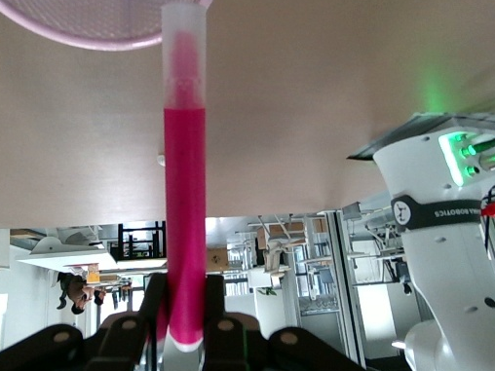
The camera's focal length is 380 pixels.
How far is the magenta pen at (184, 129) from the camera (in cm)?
13.8
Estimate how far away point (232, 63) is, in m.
0.363
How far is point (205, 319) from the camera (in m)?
0.126
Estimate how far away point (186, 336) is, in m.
0.141
